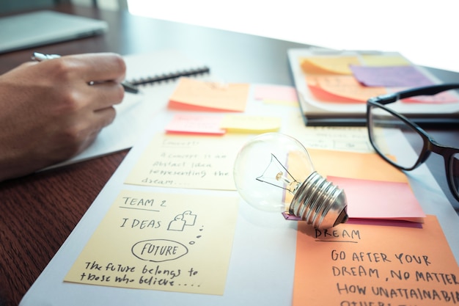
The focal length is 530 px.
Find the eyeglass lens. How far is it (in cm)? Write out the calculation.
Pixel: (394, 138)
Edges: (369, 110), (416, 162)
Apparent size = √((416 − 369)² + (162 − 110)²) = 70 px
Actual size ≈ 4.7 cm
Depth = focal length × actual size / apparent size = 530 × 4.7 / 70 = 35.6 cm
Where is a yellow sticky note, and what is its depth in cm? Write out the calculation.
Pixel: (160, 244)
Edges: (75, 260), (234, 230)
Apparent size = √((234 − 75)² + (260 − 230)²) = 162 px
Actual size ≈ 8.4 cm
Depth = focal length × actual size / apparent size = 530 × 8.4 / 162 = 27.5 cm
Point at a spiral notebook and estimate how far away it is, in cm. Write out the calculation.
Pixel: (144, 103)
Edges: (53, 167), (183, 54)
Apparent size = √((183 − 53)² + (167 − 54)²) = 172 px
Actual size ≈ 14.5 cm
Depth = focal length × actual size / apparent size = 530 × 14.5 / 172 = 44.7 cm
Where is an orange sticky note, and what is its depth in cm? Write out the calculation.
Pixel: (354, 166)
Edges: (311, 158), (405, 175)
Apparent size = √((405 − 311)² + (175 − 158)²) = 96 px
Actual size ≈ 6.0 cm
Depth = focal length × actual size / apparent size = 530 × 6.0 / 96 = 33.1 cm
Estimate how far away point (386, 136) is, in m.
0.357
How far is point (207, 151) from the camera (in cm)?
34.6
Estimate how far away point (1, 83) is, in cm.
34.3
